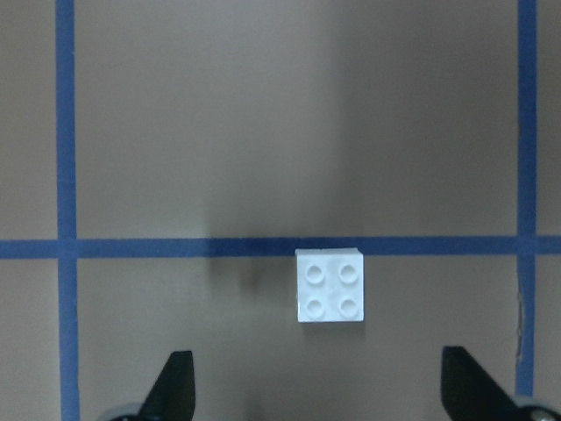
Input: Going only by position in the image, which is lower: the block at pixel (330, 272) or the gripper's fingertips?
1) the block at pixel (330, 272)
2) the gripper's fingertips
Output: 2
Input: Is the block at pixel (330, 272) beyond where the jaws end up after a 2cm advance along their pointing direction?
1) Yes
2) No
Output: 1
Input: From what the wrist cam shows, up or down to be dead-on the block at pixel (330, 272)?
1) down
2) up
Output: 2
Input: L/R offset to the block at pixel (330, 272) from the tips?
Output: 1.0cm right
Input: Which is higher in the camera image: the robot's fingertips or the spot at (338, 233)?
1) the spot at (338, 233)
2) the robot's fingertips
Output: 1
